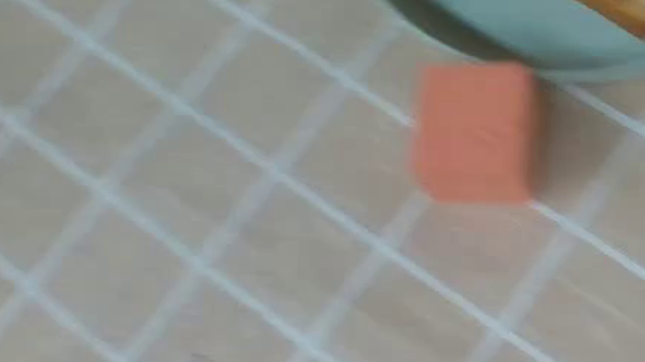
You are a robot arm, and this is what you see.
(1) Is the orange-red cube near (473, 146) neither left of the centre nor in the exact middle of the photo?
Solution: Yes.
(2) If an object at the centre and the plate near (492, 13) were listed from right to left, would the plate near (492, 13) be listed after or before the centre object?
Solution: Before.
